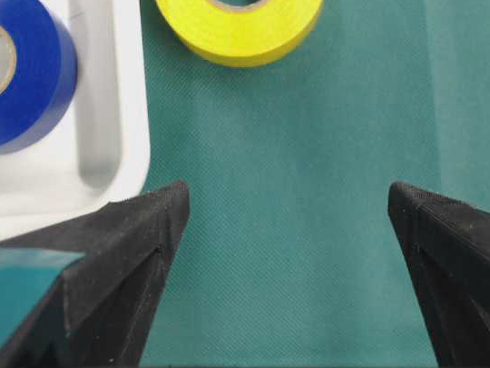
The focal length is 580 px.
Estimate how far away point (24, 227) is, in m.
0.21
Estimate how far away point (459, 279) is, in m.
0.12
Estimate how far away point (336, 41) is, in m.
0.26
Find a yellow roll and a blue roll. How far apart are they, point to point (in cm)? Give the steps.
Yellow roll: pixel (237, 12), depth ≈ 23.8 cm
Blue roll: pixel (23, 63), depth ≈ 23.1 cm
Difference in the image plane ≈ 8.8 cm
Depth difference = 23.8 − 23.1 = 0.7 cm
Straight-line distance = √(difference in the image plane² + depth difference²) = √(8.8² + 0.7²) = 8.8 cm
